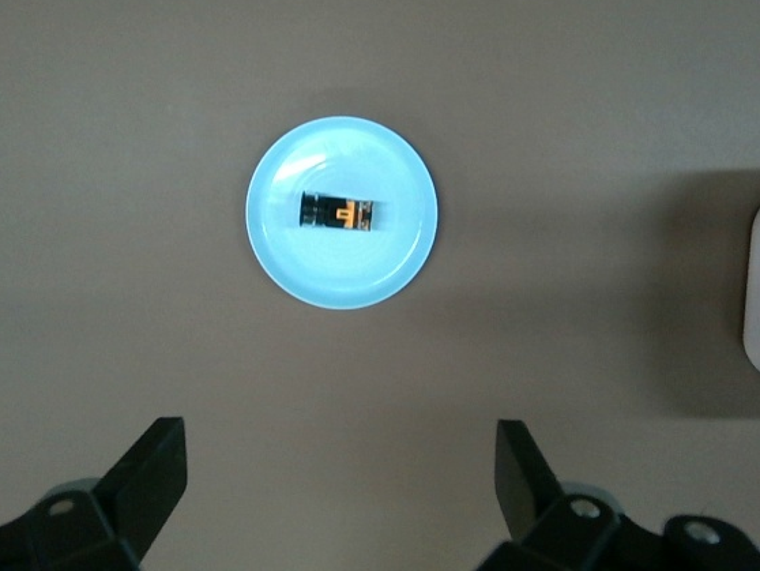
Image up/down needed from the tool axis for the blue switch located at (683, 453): not in this picture
